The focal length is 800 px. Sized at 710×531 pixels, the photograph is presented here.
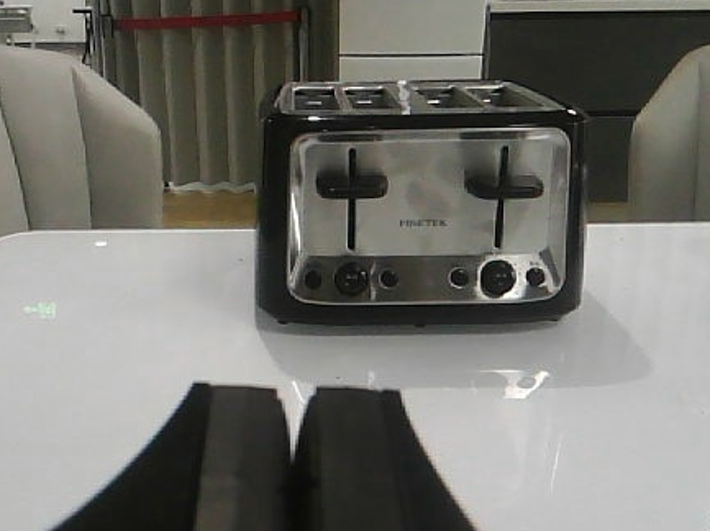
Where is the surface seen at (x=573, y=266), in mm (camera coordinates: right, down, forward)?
(170, 1, 647)

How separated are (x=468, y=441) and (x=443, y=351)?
129 millimetres

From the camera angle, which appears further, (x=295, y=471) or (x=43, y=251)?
(x=43, y=251)

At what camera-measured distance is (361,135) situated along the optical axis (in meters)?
0.601

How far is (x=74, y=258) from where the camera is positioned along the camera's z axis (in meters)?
0.828

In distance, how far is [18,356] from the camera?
60.1 cm

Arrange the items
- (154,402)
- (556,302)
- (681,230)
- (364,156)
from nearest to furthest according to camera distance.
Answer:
(154,402), (364,156), (556,302), (681,230)

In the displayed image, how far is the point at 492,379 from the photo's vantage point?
1.897ft

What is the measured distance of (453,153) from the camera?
61.0cm

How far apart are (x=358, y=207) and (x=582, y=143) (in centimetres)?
17.4

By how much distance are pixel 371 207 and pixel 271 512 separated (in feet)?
1.772

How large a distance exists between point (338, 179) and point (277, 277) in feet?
0.308

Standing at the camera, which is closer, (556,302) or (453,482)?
(453,482)

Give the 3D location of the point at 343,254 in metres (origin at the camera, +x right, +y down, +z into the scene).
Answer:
(-0.009, -0.008, 0.636)

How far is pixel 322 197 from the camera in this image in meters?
0.615

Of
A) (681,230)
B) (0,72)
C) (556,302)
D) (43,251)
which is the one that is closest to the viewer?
(556,302)

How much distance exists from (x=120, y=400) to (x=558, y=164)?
1.188 feet

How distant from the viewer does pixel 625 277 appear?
78.4 centimetres

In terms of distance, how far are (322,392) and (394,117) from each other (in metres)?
0.508

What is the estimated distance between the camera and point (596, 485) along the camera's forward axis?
45.9cm

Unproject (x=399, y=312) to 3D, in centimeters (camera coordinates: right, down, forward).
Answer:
(3.5, 3.7, 64.5)

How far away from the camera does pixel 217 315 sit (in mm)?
684

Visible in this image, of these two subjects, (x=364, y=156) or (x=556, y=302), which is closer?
(x=364, y=156)
